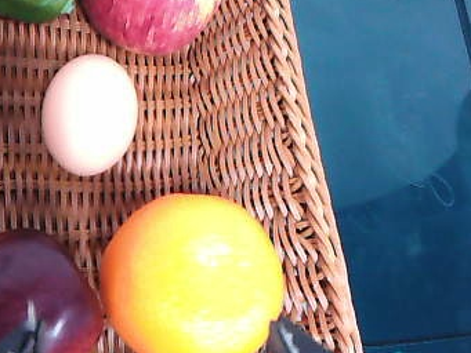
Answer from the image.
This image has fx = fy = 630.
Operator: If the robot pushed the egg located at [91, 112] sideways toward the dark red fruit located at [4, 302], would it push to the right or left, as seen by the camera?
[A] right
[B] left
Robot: [B]
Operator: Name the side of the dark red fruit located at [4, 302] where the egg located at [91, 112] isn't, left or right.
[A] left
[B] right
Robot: [A]
